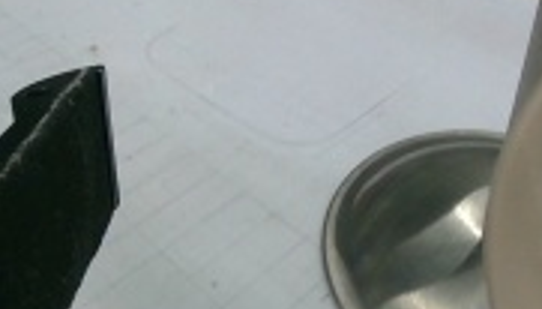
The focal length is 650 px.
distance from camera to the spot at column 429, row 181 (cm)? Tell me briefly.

The camera sees the spot at column 429, row 181 at a depth of 30.1 centimeters.

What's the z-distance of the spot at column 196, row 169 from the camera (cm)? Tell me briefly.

From the viewpoint of this photo, the spot at column 196, row 169 is 31.6 centimeters away.

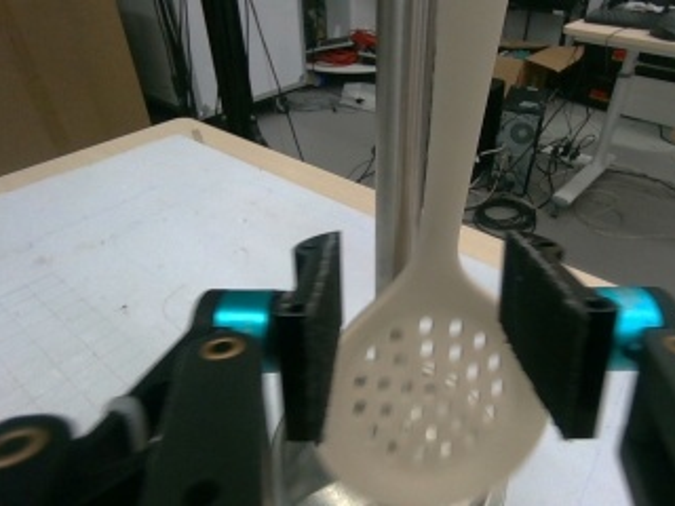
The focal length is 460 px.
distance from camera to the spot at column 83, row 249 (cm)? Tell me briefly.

The camera sees the spot at column 83, row 249 at a depth of 48.4 centimeters.

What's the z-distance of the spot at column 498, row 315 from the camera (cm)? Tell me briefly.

From the viewpoint of this photo, the spot at column 498, row 315 is 12.7 centimeters away.

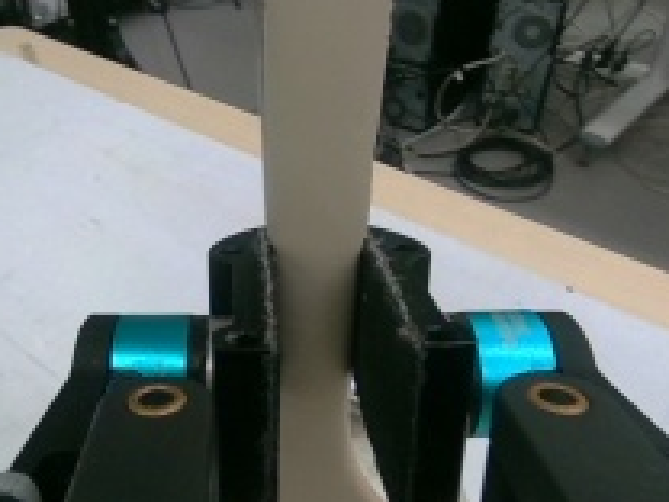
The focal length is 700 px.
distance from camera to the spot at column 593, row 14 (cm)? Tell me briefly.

The camera sees the spot at column 593, row 14 at a depth of 233.1 centimeters.

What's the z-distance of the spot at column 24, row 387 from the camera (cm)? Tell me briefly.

From the viewpoint of this photo, the spot at column 24, row 387 is 34.9 centimeters away.

